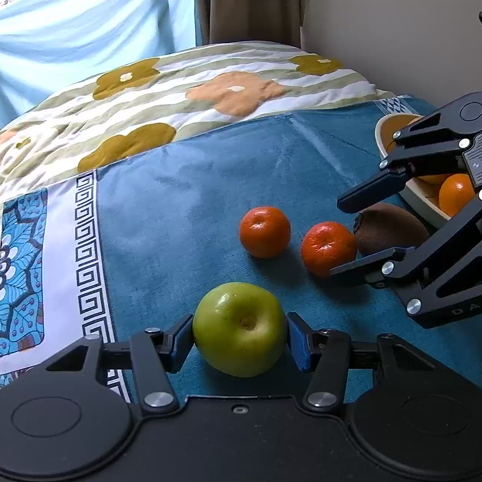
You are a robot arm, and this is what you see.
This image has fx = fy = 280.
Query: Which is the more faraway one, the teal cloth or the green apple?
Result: The teal cloth.
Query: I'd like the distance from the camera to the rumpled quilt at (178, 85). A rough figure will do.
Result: 76 centimeters.
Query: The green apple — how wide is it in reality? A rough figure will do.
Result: 5 centimeters.
